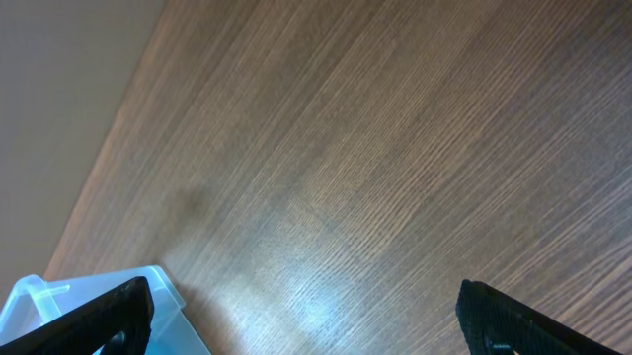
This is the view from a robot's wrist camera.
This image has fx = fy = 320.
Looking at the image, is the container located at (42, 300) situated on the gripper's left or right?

left

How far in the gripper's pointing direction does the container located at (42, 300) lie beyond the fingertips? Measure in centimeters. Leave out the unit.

13.7

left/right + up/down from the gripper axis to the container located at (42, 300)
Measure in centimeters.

24.1 to the left / 14.6 down

